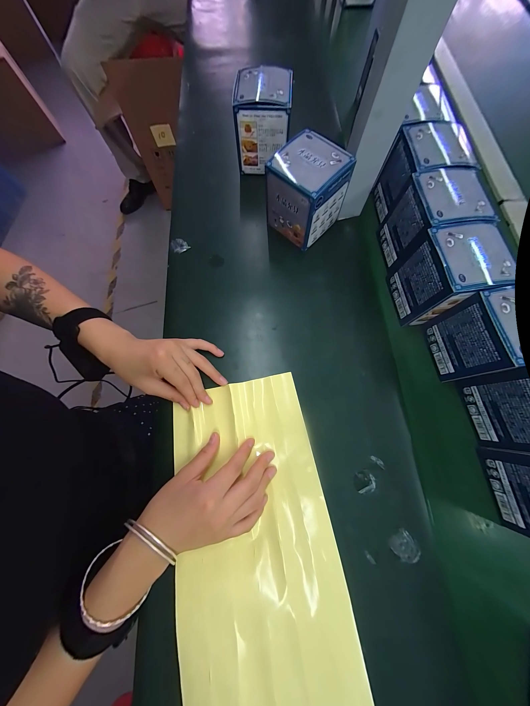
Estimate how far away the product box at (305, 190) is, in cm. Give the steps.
Endpoints: (334, 143), (274, 229)
Real span ≈ 14.7 cm
Apparent span = √((334 − 274)² + (229 − 143)²) = 105 px
Focal length ≈ 220 px
Depth = focal length × real span ÷ apparent span = 220 × 14.7 ÷ 105 = 30.8 cm
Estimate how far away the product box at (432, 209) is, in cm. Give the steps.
Endpoints: (378, 236), (484, 189)
Real span ≈ 15.3 cm
Apparent span = √((484 − 378)² + (236 − 189)²) = 116 px
Depth = focal length × real span ÷ apparent span = 220 × 15.3 ÷ 116 = 29.0 cm
